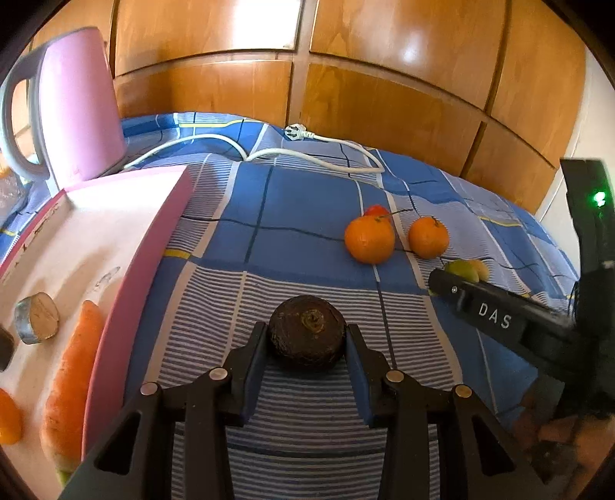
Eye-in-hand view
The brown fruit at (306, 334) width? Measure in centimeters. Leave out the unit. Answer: 3.7
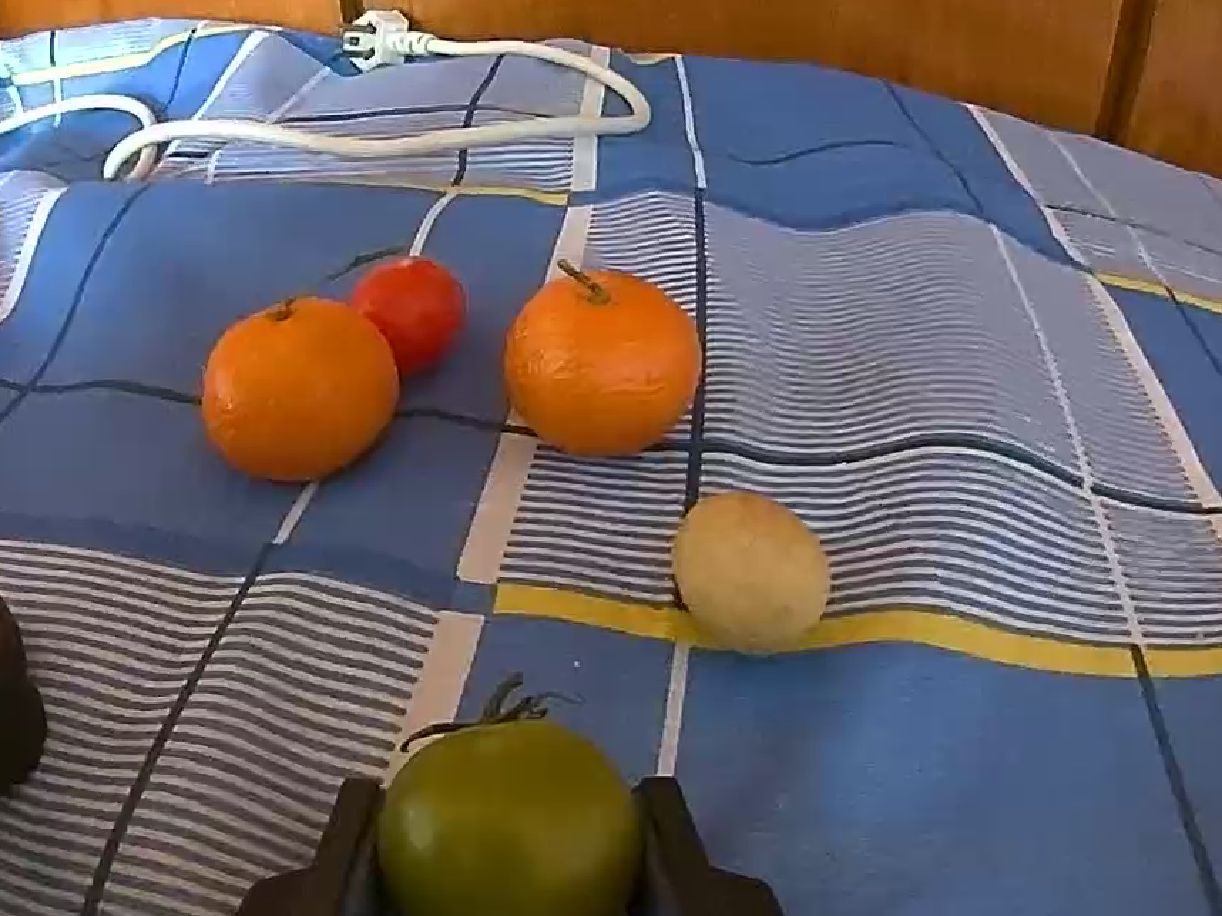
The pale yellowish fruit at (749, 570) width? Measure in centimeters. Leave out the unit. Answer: 2.5
